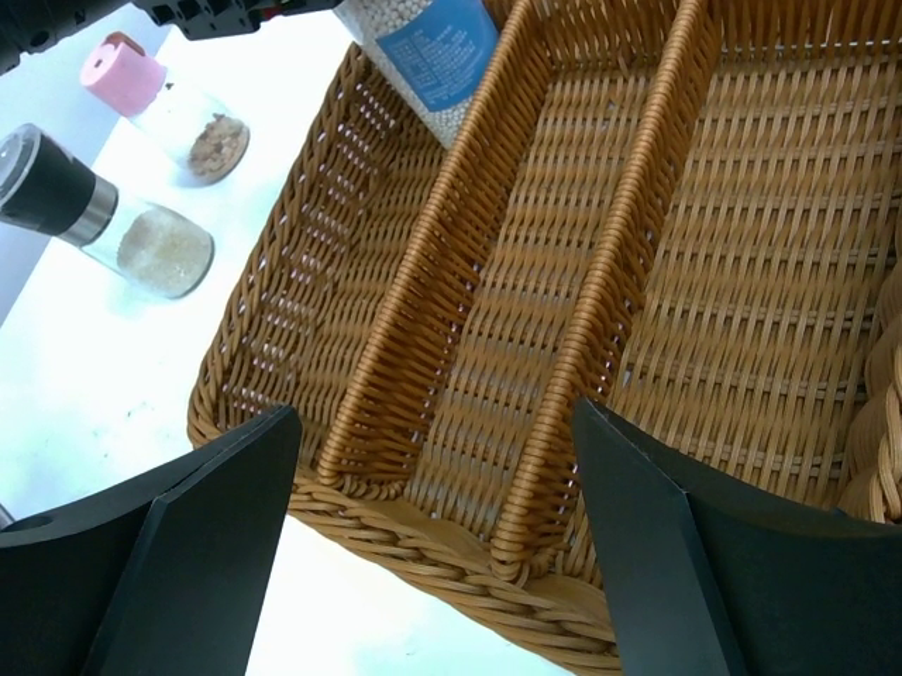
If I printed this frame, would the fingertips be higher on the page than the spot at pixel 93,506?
Yes.
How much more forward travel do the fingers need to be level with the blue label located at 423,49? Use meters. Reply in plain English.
Counting only the direction the gripper points, the blue label located at 423,49 is ahead of the jaw tips by 0.181 m.
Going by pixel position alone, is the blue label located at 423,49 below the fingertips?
No.
